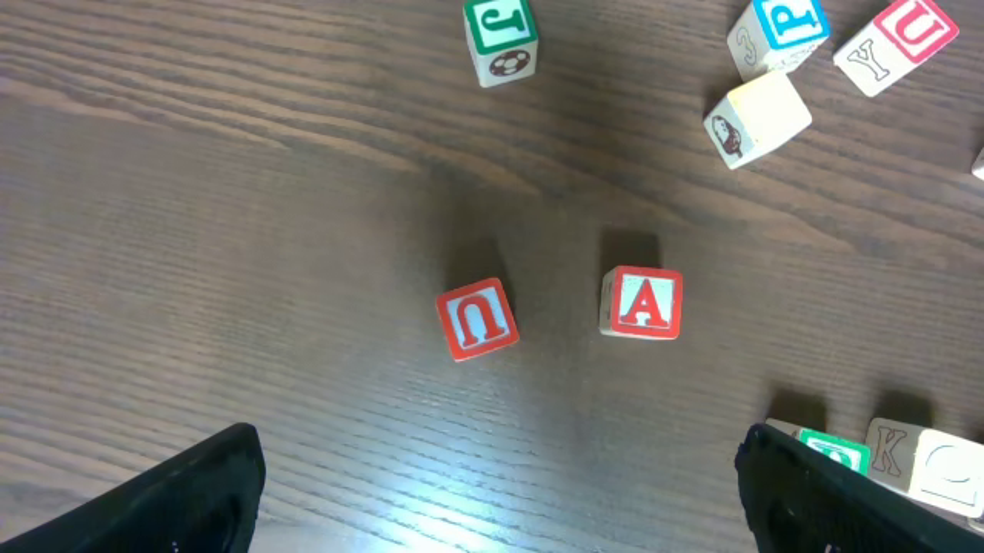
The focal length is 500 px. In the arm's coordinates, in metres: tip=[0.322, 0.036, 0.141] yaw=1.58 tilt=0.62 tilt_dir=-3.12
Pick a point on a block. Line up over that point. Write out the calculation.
Block: at (472, 306)
Going straight down, the gripper lands at: (495, 396)
Error right in the picture ≈ -0.010 m
Error up in the picture ≈ 0.040 m
Picture right, in the arm's axes = (cos(yaw), sin(yaw)) = (cos(1.58), sin(1.58)) = (-0.009, 1.000)
Picture up, in the arm's axes = (-sin(yaw), cos(yaw)) = (-1.000, -0.009)
Move = error right * picture right + error up * picture up = -0.010 * (-0.009, 1.000) + 0.040 * (-1.000, -0.009) = (-0.040, -0.010) m
Goal = tip + move = (0.322, 0.036) + (-0.040, -0.010) = (0.282, 0.026) m
Distance to move = sqrt((-0.040)^2 + (-0.010)^2) = 0.041 m
Lined up to begin with (within 0.02 m)? 0.041 >= 0.02, so no
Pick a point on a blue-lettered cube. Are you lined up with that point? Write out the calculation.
Blue-lettered cube: at (780, 29)
Going straight down, the gripper lands at: (495, 396)
Error right in the picture ≈ 0.133 m
Error up in the picture ≈ 0.171 m
Picture right, in the arm's axes = (cos(yaw), sin(yaw)) = (cos(1.58), sin(1.58)) = (-0.009, 1.000)
Picture up, in the arm's axes = (-sin(yaw), cos(yaw)) = (-1.000, -0.009)
Move = error right * picture right + error up * picture up = 0.133 * (-0.009, 1.000) + 0.171 * (-1.000, -0.009) = (-0.172, 0.131) m
Goal = tip + move = (0.322, 0.036) + (-0.172, 0.131) = (0.150, 0.167) m
Distance to move = sqrt((-0.172)^2 + 0.131^2) = 0.216 m
Lined up (within 0.02 m)? 0.216 >= 0.02, so no
